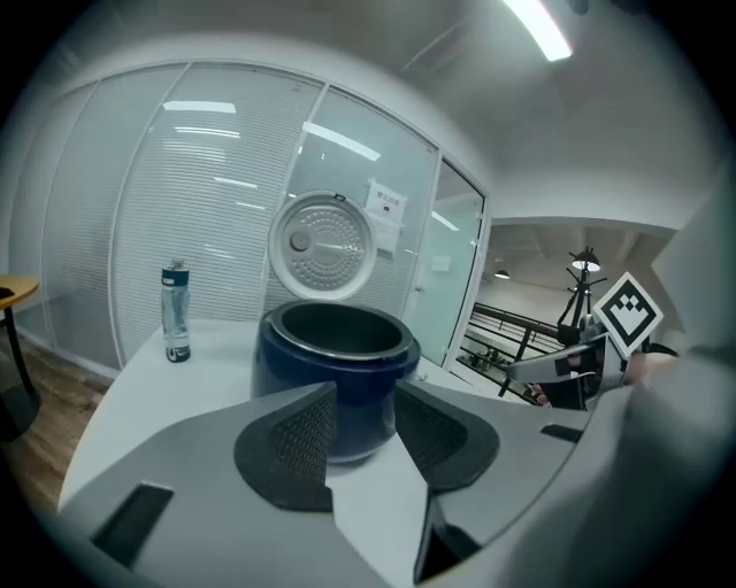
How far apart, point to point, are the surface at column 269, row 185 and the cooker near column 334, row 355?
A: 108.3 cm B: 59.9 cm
A

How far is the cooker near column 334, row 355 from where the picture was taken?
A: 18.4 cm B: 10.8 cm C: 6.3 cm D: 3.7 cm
A

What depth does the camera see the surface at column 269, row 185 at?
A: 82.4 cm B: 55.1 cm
A

